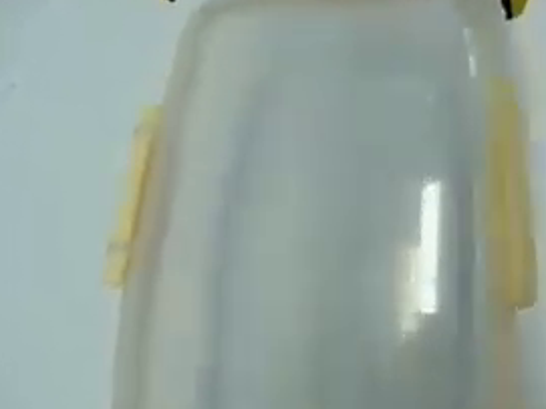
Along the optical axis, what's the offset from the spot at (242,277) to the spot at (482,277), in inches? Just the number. -1.4
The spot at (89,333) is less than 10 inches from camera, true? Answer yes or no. Yes
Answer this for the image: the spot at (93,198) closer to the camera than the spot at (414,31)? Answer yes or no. No
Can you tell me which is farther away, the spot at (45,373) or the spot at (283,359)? spot at (45,373)
